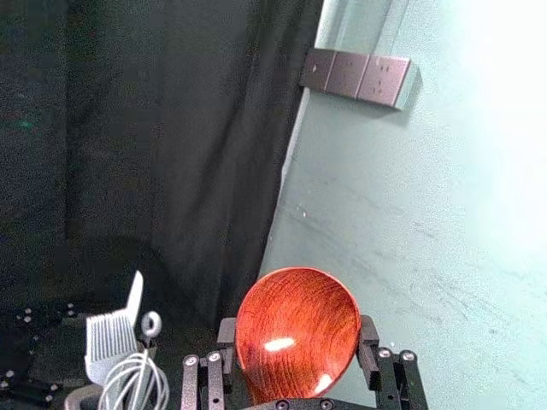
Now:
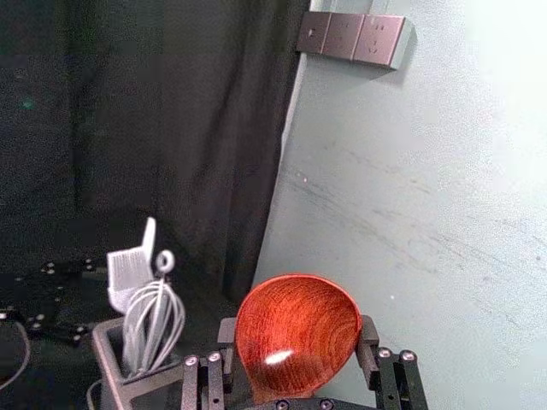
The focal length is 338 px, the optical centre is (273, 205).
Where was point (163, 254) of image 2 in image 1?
[150, 316]
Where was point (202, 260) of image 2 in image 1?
[195, 292]
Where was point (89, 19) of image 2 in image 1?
[92, 48]
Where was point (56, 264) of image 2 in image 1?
[34, 310]
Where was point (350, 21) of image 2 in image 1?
[355, 60]
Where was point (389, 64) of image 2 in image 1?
[393, 104]
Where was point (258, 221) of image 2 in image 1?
[254, 254]
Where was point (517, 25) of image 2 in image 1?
[524, 75]
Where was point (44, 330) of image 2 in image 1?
[12, 389]
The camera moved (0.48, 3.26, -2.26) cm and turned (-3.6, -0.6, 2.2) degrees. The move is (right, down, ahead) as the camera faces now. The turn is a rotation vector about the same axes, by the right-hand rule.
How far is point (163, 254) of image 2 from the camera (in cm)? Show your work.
Same point in image 1: (150, 316)
Lens distortion: small
With the camera's turn undone = (150, 316) rotated by (3.6, 0.6, -2.2) degrees = (160, 297)
Disparity in y = 297 - 254 = 43 px
Pixels from centre = 297 - 205 = 92 px
Depth = (focal length · move down - pixels from centre · move ahead) / disparity = (338 · 3.26 - 92 · (-2.26)) / 43 = (1101.88 - (-207.92)) / 43 = 1309.8 / 43 = 30.5 cm
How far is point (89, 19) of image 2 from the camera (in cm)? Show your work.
Same point in image 1: (92, 48)
Lens distortion: small
With the camera's turn undone = (92, 48) rotated by (3.6, 0.6, -2.2) degrees = (85, 30)
Disparity in y = 30 - 19 = 11 px
Pixels from centre = 30 - 205 = -175 px
Depth = (focal length · move down - pixels from centre · move ahead) / disparity = (338 · 3.26 - (-175) · (-2.26)) / 11 = (1101.88 - 395.5) / 11 = 706.38 / 11 = 64.2 cm
